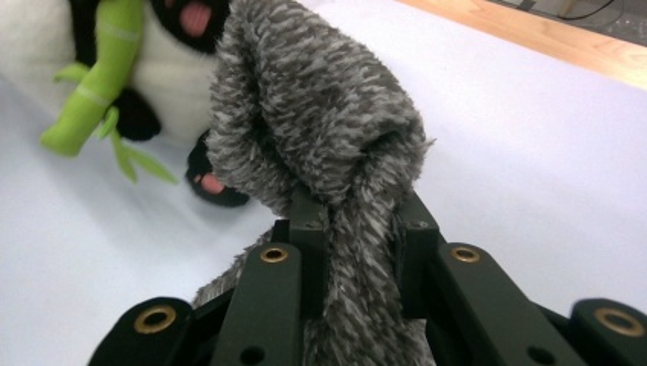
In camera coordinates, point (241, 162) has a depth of 3.8 in.
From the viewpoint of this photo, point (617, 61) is 11.5 in away.
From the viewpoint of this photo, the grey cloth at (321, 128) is 3.4 in away.
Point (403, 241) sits 3.0 in from the camera.
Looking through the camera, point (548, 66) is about 10.6 in away.
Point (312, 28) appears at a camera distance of 3.2 in.
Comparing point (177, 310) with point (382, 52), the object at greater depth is point (382, 52).
